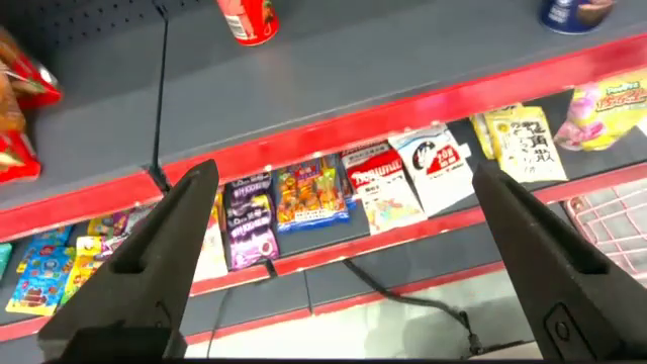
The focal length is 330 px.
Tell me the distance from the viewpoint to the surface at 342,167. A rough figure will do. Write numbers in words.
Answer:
Eighty centimetres
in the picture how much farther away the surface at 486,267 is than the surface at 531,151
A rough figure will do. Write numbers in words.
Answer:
Thirty-three centimetres
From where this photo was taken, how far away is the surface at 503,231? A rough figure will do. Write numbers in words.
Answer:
Eleven centimetres
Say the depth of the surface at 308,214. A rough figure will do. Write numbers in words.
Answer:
Seventy-four centimetres
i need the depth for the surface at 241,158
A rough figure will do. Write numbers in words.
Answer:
Thirty-nine centimetres
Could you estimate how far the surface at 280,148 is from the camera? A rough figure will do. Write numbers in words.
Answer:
Thirty-eight centimetres
